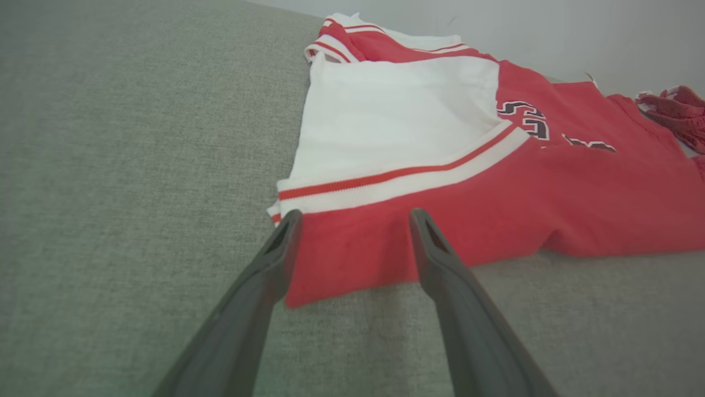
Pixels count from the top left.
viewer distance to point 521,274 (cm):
14.6
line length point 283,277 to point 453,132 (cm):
14.7
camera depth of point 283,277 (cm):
8.5
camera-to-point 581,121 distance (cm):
24.9
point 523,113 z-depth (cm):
23.2
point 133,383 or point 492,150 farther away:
point 492,150
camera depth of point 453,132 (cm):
17.8
